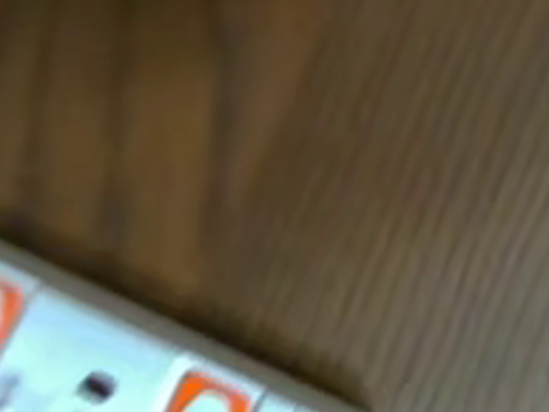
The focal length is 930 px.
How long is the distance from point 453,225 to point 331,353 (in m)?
0.042

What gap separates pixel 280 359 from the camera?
221 mm

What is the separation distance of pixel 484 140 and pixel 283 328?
0.064 meters

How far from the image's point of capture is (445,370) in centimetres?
21.8

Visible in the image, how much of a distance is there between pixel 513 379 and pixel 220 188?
0.269ft

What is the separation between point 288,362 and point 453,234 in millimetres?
49

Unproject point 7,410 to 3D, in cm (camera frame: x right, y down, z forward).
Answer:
(-5.7, 4.4, 20.0)

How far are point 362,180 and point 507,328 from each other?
0.048 m

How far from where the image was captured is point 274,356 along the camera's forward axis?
8.68 inches

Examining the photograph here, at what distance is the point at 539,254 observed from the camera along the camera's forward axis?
0.213 meters

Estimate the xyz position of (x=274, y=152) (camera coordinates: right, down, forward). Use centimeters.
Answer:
(0.0, -1.3, 21.6)

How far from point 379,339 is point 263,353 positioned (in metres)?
0.028

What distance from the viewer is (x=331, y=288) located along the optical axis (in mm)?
218

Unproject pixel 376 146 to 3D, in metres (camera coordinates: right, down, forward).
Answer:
(0.024, -0.014, 0.214)

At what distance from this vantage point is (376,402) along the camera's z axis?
0.724 ft

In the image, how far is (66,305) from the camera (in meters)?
0.205

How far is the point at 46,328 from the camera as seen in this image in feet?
0.662

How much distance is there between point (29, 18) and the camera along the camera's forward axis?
218 mm
